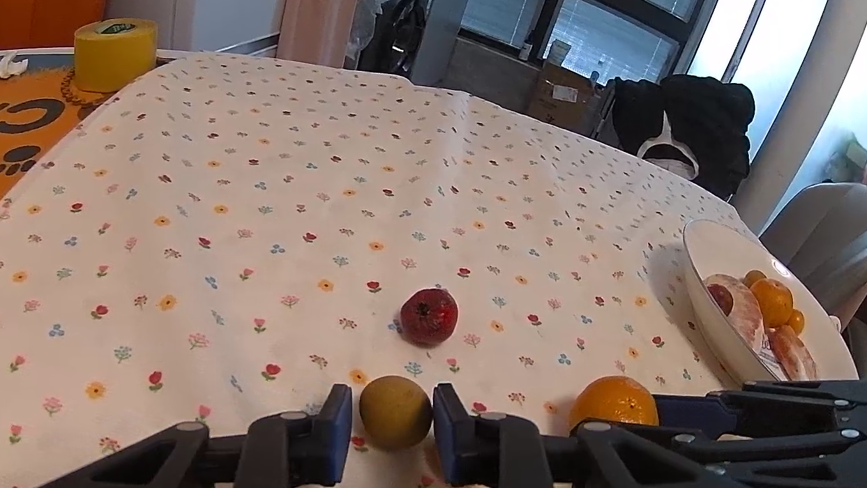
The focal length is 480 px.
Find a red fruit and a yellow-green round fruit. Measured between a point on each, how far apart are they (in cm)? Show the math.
Red fruit: pixel (429, 317), depth ~ 20.2 cm
Yellow-green round fruit: pixel (397, 412), depth ~ 14.5 cm
Difference across the image ~ 3.0 cm
Depth difference = 20.2 - 14.5 = 5.7 cm
Distance = sqrt(difference across the image**2 + depth difference**2) = sqrt(3.0**2 + 5.7**2) = 6.4 cm
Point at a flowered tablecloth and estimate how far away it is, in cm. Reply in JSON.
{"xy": [272, 189], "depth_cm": 27.2}
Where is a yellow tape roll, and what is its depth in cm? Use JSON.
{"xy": [116, 55], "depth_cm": 31.5}
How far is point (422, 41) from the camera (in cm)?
200.5
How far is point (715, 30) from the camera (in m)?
1.693
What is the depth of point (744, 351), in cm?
22.1
